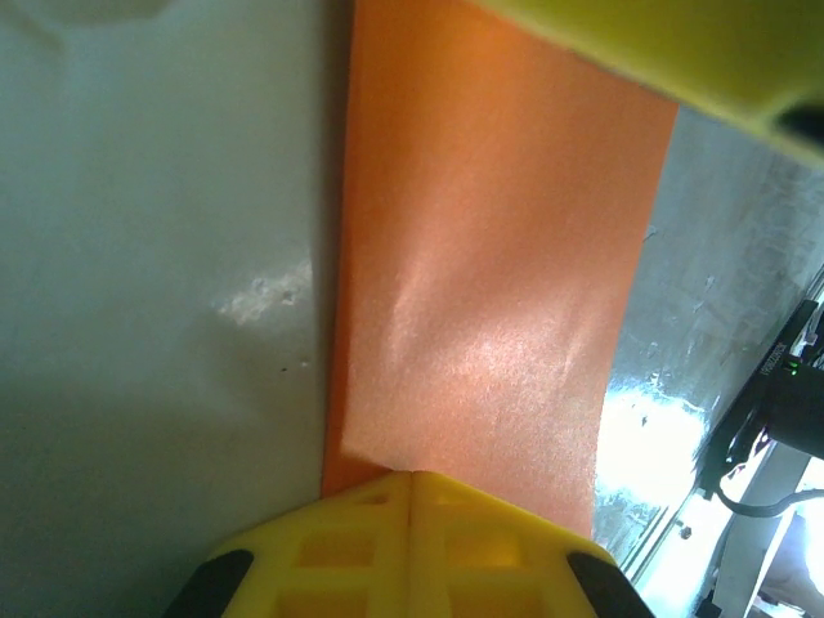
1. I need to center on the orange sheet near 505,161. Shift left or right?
That's right.
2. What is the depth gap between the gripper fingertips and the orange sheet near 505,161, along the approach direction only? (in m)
0.012 m along the approach axis.
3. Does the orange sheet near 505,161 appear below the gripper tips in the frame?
No.
